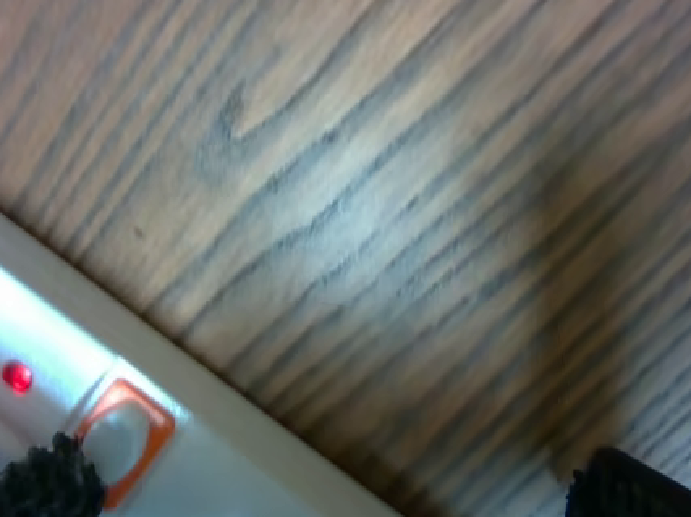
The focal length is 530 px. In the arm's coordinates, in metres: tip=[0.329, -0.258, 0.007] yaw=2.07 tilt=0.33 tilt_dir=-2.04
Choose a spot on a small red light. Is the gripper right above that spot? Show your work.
Small red light: pixel (16, 372)
Where the gripper would land: (361, 425)
Error right in the image ≈ -0.065 m
Error up in the image ≈ 0.014 m
Image right, in the arm's axes = (cos(yaw), sin(yaw)) = (cos(2.07), sin(2.07)) = (-0.479, 0.878)
Image up, in the arm's axes = (-sin(yaw), cos(yaw)) = (-0.878, -0.479)
Move = error right * image right + error up * image up = -0.065 * (-0.479, 0.878) + 0.014 * (-0.878, -0.479) = (0.019, -0.064) m
New position = tip + move = (0.329, -0.258) + (0.019, -0.064) = (0.348, -0.322) m
Distance to move = sqrt(0.019^2 + (-0.064)^2) = 0.067 m
Lined up (within 0.02 m)? 0.067 >= 0.02, so no
